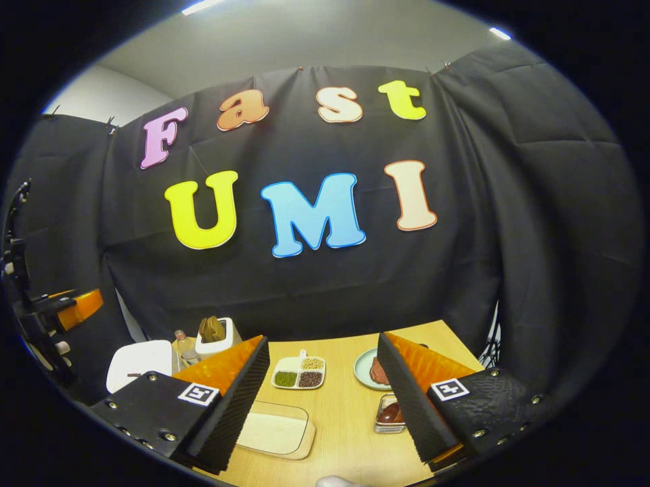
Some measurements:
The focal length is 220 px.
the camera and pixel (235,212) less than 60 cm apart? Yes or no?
No.
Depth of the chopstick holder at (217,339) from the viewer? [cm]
Around 53.4 cm.
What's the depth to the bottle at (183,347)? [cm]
47.4 cm, roughly.
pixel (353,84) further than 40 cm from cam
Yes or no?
Yes.
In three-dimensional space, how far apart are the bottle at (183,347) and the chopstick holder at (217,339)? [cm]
Just about 11.8 cm.
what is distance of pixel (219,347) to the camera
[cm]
49.3 cm, roughly.
